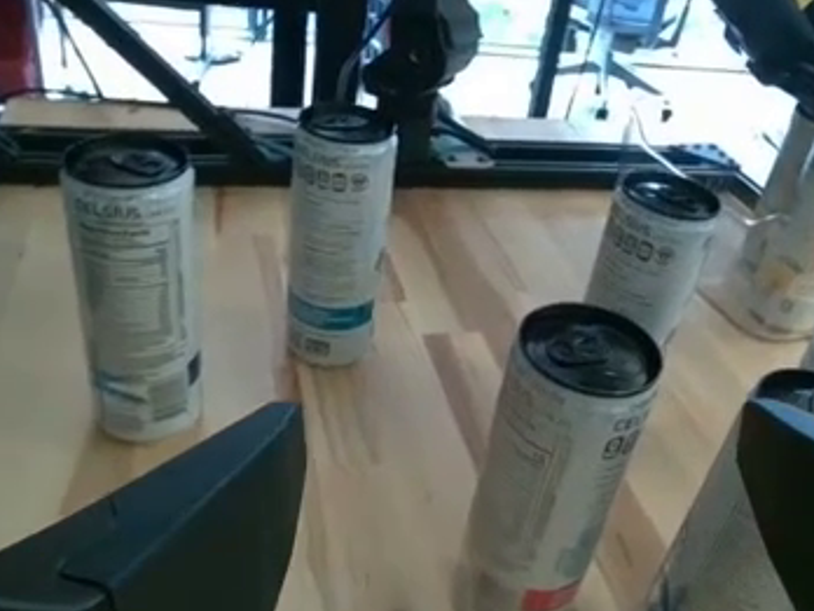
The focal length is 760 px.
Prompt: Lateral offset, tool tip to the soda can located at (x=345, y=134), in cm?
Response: I'd say 7.4 centimetres left.

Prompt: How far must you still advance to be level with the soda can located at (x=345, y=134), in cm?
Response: Close to 32.0 centimetres.

